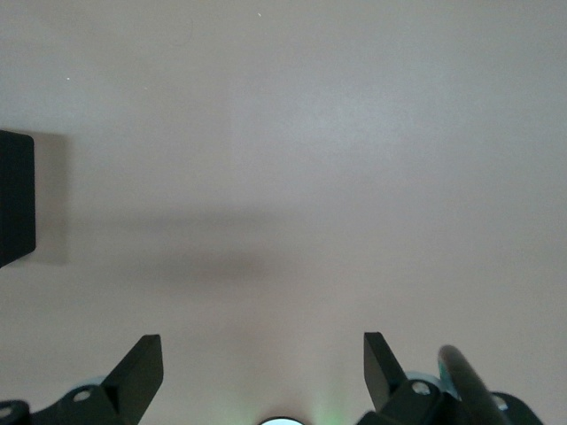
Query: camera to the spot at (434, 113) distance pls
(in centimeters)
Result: Approx. 61.3 centimeters
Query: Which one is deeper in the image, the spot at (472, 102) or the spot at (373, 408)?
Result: The spot at (373, 408)
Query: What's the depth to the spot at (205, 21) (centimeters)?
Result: Approx. 59.4 centimeters
